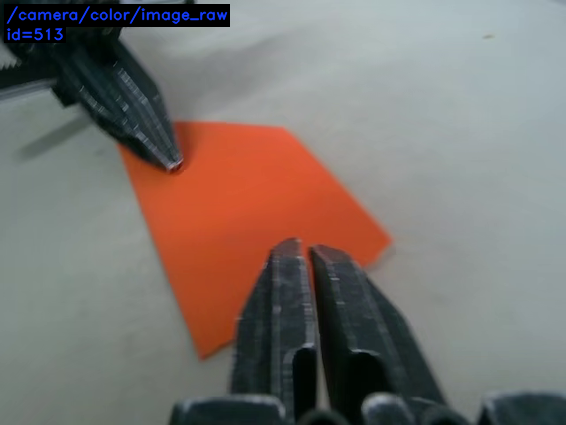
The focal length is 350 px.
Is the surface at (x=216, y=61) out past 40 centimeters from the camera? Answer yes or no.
no
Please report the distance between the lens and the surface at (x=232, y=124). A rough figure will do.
approximately 15 centimeters
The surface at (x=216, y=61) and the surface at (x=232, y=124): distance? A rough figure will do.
approximately 5 centimeters
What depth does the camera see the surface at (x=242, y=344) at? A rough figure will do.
approximately 6 centimeters
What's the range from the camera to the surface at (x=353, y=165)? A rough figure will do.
approximately 13 centimeters
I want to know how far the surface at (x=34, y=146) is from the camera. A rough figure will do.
approximately 15 centimeters
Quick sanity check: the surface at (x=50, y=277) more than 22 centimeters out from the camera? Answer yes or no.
no
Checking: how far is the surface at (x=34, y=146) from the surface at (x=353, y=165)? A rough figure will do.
approximately 14 centimeters
